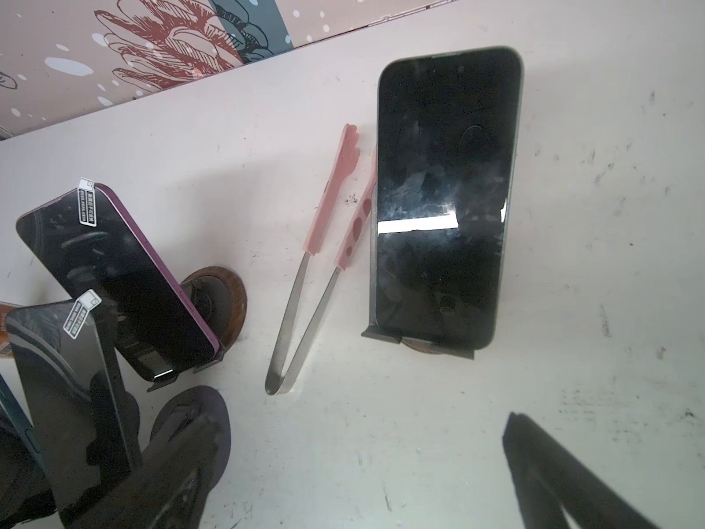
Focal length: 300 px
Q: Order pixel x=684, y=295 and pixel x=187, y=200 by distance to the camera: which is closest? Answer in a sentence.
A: The nearer one is pixel x=684, y=295.
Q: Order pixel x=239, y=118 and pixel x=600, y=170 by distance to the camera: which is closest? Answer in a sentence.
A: The nearer one is pixel x=600, y=170.
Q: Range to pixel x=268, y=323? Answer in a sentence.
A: It's roughly 0.281 meters from the lens.
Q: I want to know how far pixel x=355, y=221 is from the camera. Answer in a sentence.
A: The camera is 0.258 meters from pixel x=355, y=221.
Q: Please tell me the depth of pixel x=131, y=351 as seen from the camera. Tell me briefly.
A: 0.247 meters.
